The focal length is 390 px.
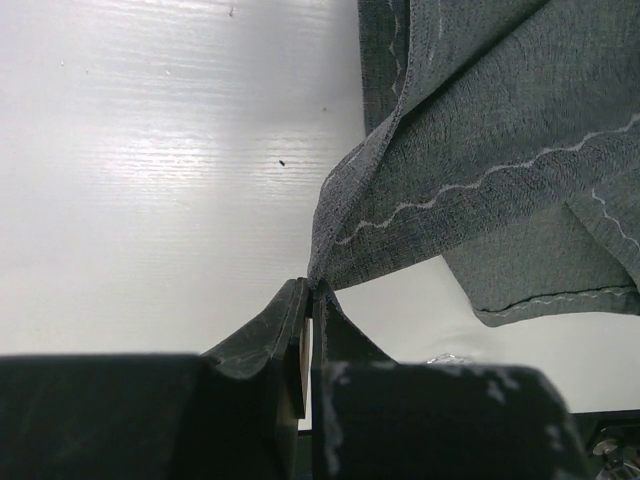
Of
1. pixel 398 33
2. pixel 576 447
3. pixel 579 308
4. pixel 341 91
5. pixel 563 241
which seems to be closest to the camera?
pixel 576 447

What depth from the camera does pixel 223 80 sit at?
21.6cm

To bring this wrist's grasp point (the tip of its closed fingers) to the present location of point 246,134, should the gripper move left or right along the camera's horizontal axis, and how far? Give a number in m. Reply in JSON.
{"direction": "left", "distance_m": 0.042}

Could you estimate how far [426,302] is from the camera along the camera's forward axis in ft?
1.043

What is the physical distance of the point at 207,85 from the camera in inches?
8.51

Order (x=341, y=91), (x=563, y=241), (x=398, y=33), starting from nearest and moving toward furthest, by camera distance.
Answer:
1. (x=398, y=33)
2. (x=341, y=91)
3. (x=563, y=241)

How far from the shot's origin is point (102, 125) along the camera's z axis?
21.9cm

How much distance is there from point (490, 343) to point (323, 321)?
0.309m

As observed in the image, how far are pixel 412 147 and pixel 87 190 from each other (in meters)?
0.197

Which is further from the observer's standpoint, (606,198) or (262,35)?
(606,198)

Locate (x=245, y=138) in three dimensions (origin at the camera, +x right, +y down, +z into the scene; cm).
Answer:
(-4.8, -6.3, 23.4)

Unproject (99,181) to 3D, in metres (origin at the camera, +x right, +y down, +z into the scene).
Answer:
(-0.139, -0.037, 0.235)

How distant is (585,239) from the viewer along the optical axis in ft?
0.977

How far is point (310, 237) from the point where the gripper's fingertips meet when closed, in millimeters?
127

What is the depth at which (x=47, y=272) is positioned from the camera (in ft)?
0.854

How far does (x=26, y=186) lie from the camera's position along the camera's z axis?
22.8cm

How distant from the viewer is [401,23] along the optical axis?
20.0 cm

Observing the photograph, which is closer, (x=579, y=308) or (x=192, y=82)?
(x=192, y=82)

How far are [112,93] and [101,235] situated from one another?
9.4cm

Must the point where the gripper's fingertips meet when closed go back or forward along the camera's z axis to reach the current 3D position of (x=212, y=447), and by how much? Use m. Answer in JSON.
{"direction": "back", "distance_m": 0.112}

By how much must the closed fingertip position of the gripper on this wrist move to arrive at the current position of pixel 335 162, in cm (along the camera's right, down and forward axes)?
(1.2, -6.8, 10.0)

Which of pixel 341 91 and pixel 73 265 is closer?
pixel 341 91

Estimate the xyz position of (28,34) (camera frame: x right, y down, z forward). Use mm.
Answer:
(-148, -104, 190)

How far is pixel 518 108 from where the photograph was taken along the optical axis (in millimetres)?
207

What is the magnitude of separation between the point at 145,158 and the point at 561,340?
38.7 cm

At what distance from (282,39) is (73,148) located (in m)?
0.137

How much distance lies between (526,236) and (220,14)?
25.5cm
